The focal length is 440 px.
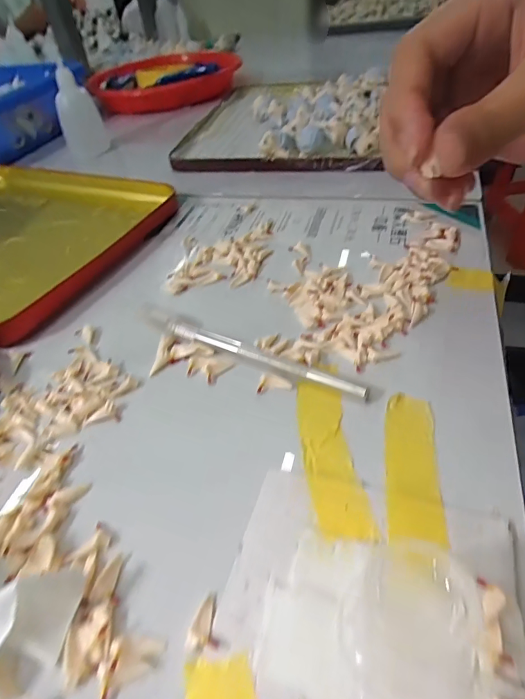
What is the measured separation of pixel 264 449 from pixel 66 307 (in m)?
0.174

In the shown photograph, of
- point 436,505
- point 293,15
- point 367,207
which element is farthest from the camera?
point 293,15

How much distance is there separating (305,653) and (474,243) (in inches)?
10.27

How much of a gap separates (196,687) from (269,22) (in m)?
1.239

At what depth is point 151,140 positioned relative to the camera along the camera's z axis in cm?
52.0

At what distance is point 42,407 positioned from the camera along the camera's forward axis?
0.221m

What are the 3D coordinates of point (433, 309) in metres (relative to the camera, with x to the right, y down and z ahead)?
(0.094, -0.022, 0.245)

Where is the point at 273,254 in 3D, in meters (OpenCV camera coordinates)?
(0.008, -0.066, 0.306)

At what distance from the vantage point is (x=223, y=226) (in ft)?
1.128

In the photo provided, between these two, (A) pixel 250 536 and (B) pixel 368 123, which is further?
(B) pixel 368 123

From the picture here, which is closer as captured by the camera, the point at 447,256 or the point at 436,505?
the point at 436,505

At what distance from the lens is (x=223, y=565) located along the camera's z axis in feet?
0.517

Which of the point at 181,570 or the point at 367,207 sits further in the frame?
the point at 367,207

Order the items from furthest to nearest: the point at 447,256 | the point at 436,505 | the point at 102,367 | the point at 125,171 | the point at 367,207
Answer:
the point at 125,171 > the point at 367,207 > the point at 447,256 > the point at 102,367 > the point at 436,505

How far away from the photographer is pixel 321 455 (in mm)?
186

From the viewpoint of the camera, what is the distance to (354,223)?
0.324 m

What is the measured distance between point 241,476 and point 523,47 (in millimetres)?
196

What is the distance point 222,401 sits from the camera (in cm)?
21.5

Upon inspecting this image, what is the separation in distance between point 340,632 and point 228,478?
72 mm

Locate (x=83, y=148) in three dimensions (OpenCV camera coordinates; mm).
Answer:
(-195, -219, 483)

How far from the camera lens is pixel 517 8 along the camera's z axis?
0.511ft

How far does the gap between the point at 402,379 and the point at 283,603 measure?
4.48 inches

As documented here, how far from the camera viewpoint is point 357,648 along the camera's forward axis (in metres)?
0.129
